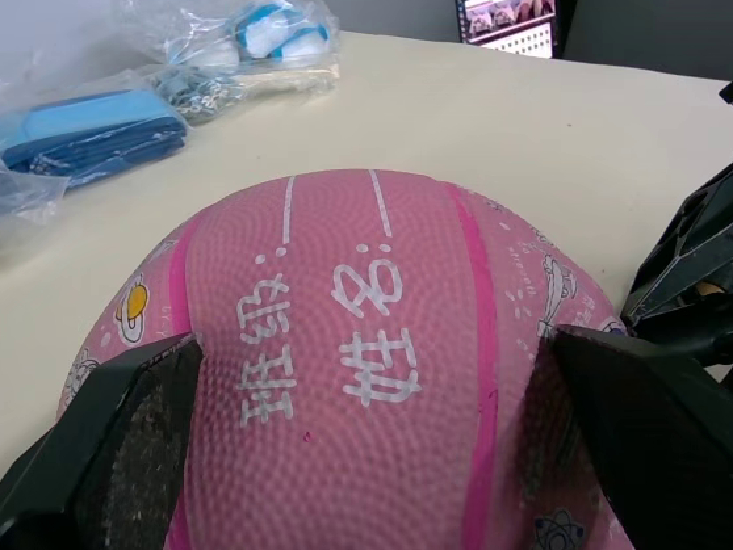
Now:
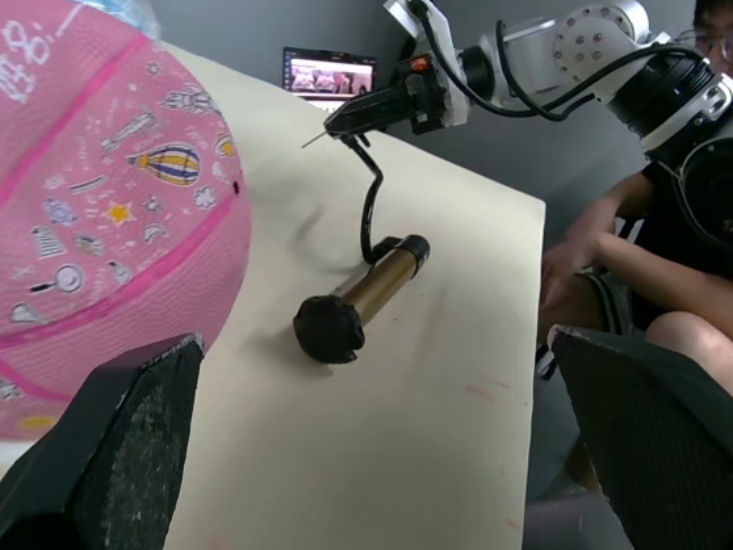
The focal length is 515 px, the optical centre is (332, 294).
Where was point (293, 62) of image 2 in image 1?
[467, 4]
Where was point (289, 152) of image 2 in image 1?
[523, 130]
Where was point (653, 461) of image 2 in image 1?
on the gripper
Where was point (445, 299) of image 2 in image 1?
out of view
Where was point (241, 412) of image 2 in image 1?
hidden
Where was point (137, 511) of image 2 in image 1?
on the gripper
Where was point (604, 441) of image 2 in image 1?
on the gripper
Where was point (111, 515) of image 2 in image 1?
on the gripper
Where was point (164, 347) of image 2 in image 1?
on the gripper
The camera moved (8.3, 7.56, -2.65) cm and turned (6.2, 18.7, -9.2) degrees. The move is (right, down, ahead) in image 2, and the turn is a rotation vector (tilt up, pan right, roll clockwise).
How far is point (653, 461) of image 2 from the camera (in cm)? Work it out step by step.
In image 1: it moves with the camera, so can't triangulate
Depth ≈ 7.1 cm
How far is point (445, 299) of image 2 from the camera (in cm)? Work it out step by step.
In image 1: out of view, so can't triangulate
Depth ≈ 42.5 cm
